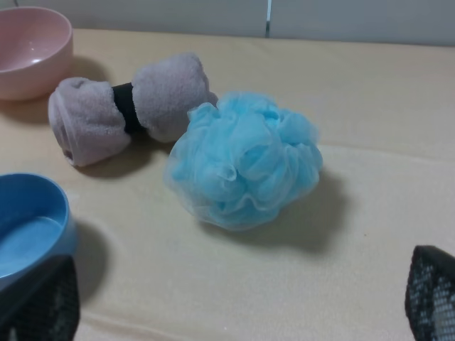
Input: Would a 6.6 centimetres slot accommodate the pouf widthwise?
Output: no
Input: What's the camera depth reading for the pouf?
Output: I'd say 35.7 centimetres.
